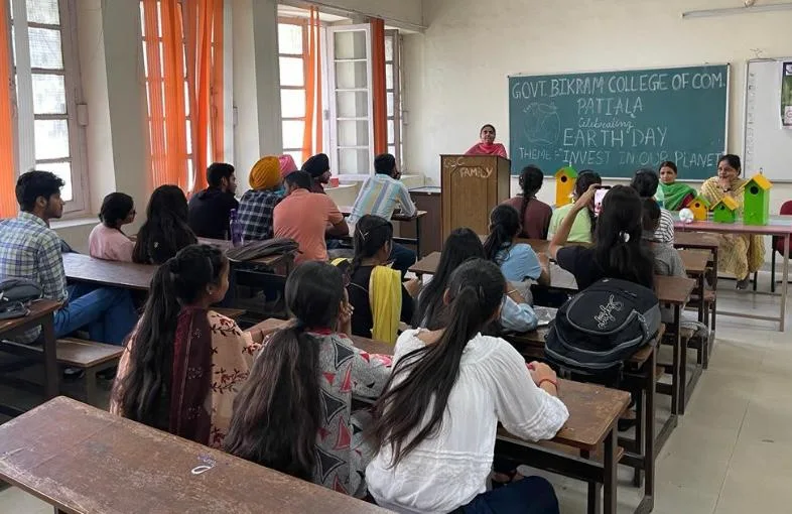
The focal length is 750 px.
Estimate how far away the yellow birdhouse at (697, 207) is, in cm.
535.9
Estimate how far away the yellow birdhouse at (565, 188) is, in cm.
628.5
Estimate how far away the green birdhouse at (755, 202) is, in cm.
504.3
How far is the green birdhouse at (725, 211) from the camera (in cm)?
521.5
